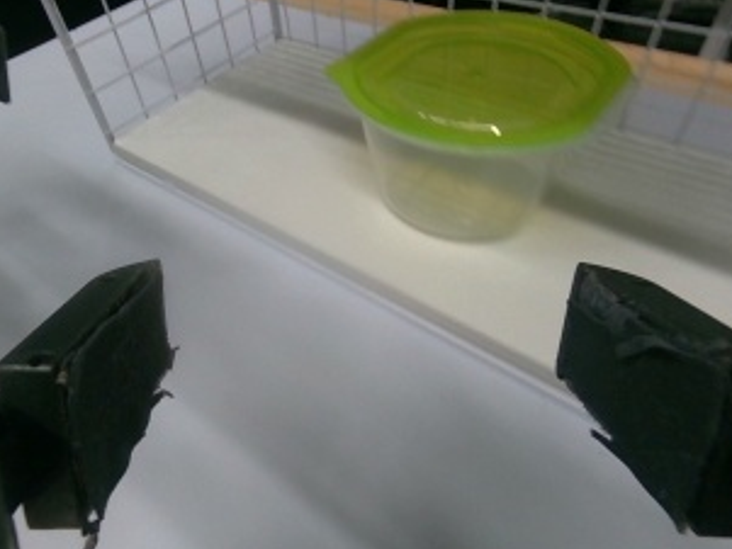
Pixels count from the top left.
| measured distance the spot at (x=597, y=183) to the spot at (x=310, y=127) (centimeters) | 15.1 |
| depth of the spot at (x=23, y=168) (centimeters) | 30.8 |
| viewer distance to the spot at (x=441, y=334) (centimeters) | 21.9 |
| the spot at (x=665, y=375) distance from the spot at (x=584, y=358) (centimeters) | 1.7 |
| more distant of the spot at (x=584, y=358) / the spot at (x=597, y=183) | spot at (x=597, y=183) |
